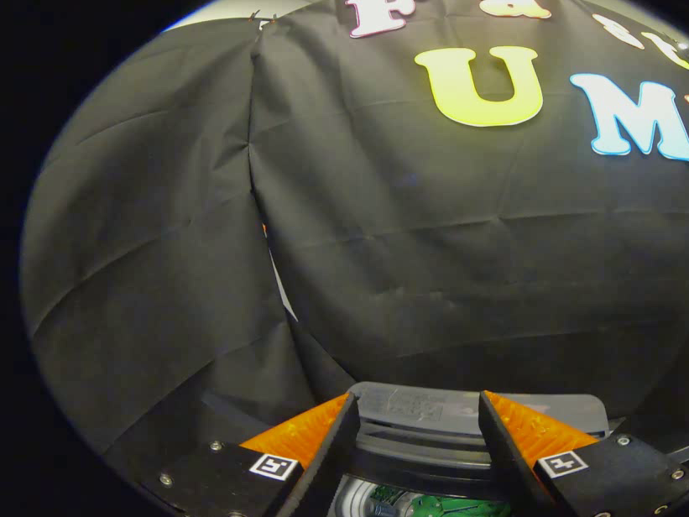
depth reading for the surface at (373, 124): 50.8 centimeters
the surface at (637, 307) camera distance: 35.3 centimeters
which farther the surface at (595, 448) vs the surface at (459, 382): the surface at (459, 382)
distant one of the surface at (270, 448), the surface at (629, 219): the surface at (629, 219)
